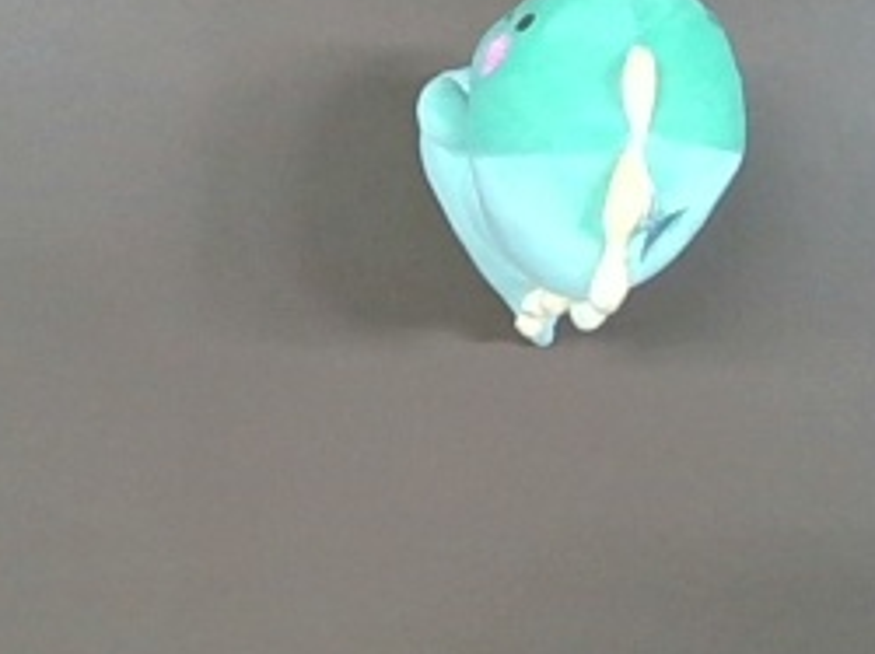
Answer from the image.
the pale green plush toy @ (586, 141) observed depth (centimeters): 47.7
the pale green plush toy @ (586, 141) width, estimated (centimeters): 10.6
